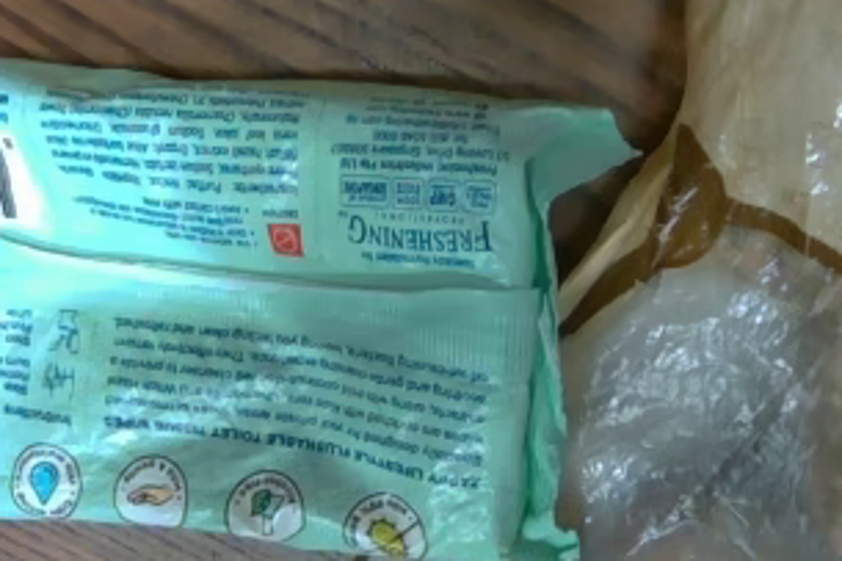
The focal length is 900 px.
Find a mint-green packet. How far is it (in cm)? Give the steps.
Position in the image: (219, 269)
Endpoints: (204, 529), (244, 83)
Size in the image = √((244 − 204)² + (529 − 83)²) = 448 px
Actual size ≈ 6.8 cm
Depth = focal length × actual size ÷ size in the image = 900 × 6.8 ÷ 448 = 13.7 cm
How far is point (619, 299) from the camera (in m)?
0.13
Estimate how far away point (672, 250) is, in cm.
12.6
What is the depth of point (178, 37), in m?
0.15
